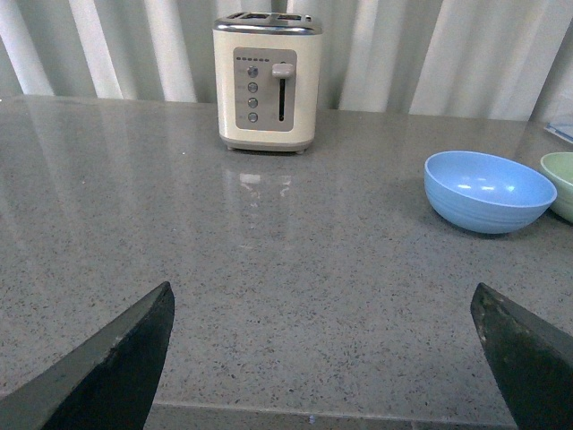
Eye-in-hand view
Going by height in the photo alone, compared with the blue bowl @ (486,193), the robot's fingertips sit lower.
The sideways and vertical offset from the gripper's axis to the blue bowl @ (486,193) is 234 mm right and 117 mm down.
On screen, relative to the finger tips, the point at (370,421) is lower.
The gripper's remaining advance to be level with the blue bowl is 311 mm.
